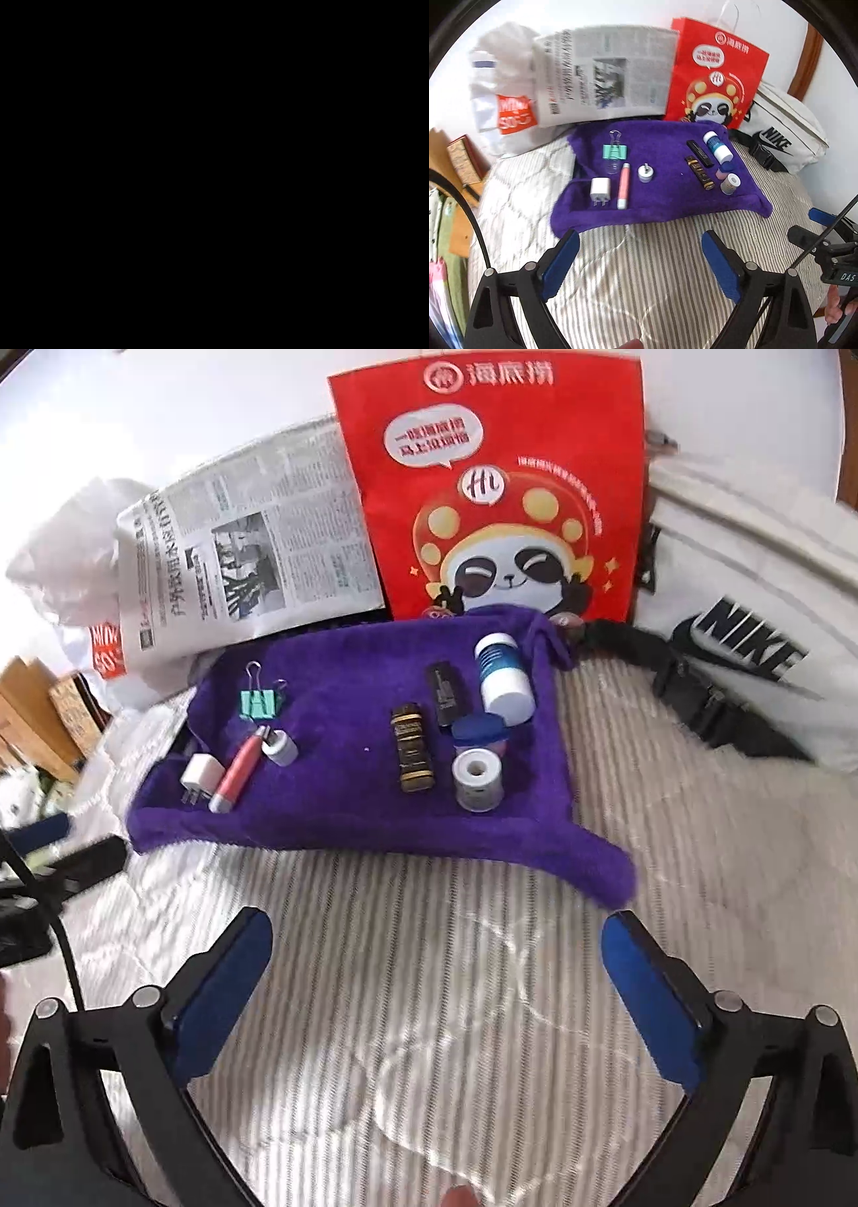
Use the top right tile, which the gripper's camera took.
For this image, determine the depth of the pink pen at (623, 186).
25.9 cm.

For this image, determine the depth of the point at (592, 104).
27.4 cm.

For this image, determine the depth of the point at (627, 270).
20.5 cm.

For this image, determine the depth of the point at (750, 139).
37.8 cm.

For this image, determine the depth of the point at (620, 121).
32.7 cm.

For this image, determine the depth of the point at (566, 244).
8.8 cm.

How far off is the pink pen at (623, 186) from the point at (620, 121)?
15.4 cm.

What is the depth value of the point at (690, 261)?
21.7 cm.

